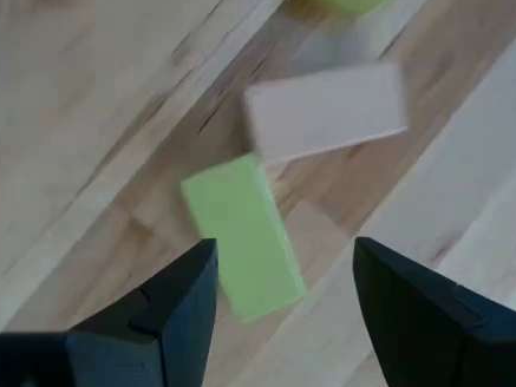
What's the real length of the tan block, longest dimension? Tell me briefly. close to 6.9 cm
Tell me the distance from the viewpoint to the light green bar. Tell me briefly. 15.5 cm or so.
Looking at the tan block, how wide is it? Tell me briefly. Somewhere near 3.2 cm.
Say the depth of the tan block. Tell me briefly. Estimated at 15.5 cm.
